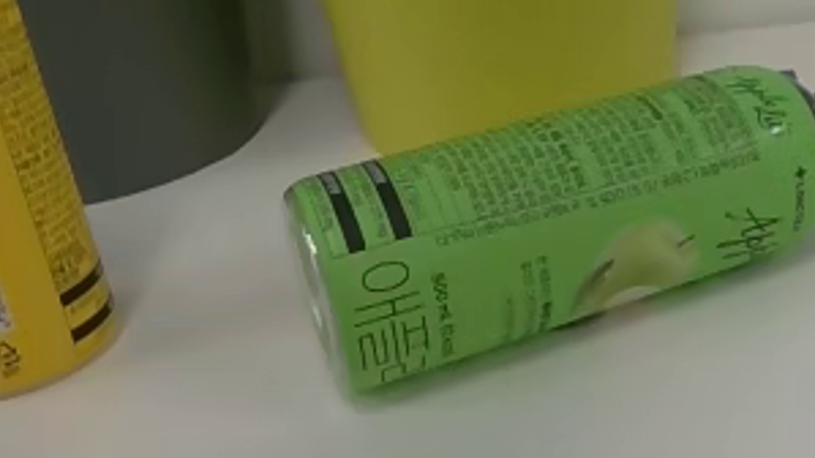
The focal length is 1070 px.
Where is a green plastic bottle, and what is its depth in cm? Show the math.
Position in the image: (595, 227)
Endpoints: (583, 107), (636, 302)
Span in the image = sqrt((636 - 583)**2 + (302 - 107)**2) = 202 px
Real span ~ 6.1 cm
Depth = focal length * real span / span in the image = 1070 * 6.1 / 202 = 32.3 cm
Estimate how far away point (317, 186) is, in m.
0.299
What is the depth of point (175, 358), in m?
0.352
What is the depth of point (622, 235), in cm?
31.0
